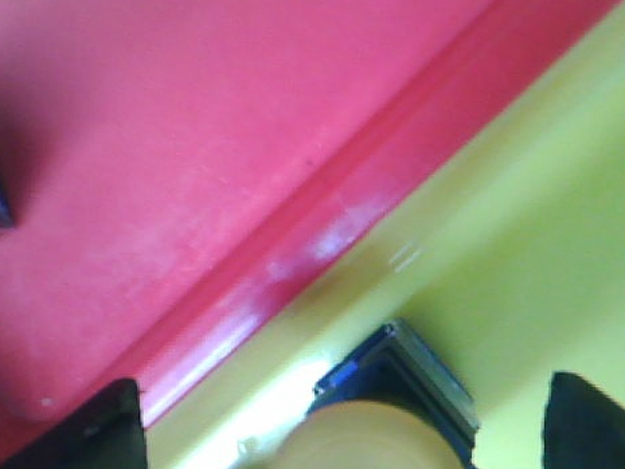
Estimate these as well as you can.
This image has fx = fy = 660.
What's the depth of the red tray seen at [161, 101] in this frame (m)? 0.200 meters
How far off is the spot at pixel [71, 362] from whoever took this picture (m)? 0.213 meters
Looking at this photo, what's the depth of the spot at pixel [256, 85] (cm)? 19.2 centimeters
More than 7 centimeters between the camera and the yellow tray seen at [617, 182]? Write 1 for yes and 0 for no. 1
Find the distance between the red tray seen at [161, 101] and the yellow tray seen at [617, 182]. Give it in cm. 13.1 centimeters
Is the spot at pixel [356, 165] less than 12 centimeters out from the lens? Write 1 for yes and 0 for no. 0
